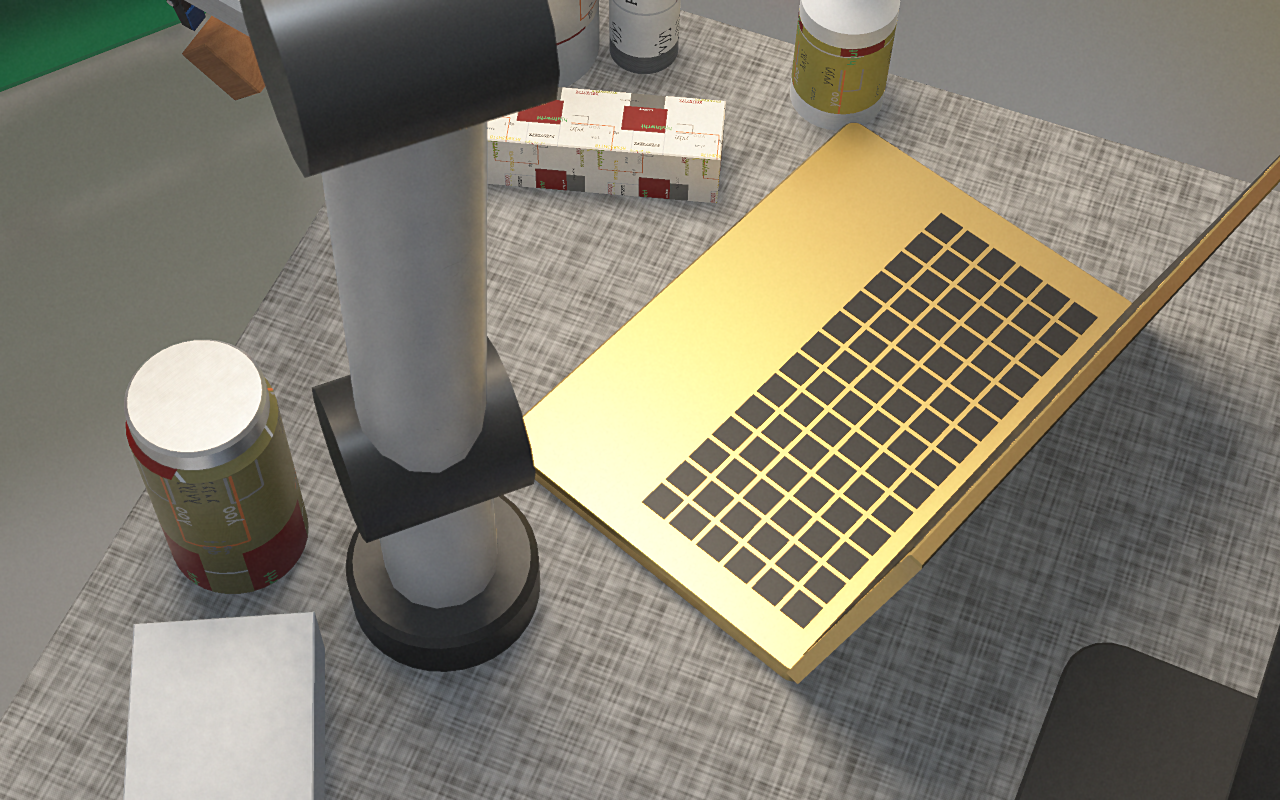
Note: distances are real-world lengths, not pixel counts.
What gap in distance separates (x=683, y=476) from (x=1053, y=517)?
7.88 inches

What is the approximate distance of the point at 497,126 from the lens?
3.753ft

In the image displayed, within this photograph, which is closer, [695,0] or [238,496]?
[238,496]

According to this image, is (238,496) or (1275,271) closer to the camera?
(238,496)

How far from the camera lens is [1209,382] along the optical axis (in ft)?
3.620

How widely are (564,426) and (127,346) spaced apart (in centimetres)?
109.6

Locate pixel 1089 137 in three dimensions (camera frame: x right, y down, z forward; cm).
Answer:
(27.5, -16.0, 120.0)

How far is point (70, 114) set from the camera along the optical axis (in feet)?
7.263

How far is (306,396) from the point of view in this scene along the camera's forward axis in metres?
1.090

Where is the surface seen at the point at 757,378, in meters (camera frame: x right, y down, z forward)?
(0.065, -0.012, 1.086)

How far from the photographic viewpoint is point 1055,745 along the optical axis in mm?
973

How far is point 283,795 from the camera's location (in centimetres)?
91.8

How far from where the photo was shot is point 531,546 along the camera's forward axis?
1002 mm

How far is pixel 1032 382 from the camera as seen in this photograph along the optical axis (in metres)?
1.086

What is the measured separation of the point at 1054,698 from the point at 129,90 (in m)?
1.558

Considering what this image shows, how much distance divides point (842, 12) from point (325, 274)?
0.333 m

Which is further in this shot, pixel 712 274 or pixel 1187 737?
pixel 712 274
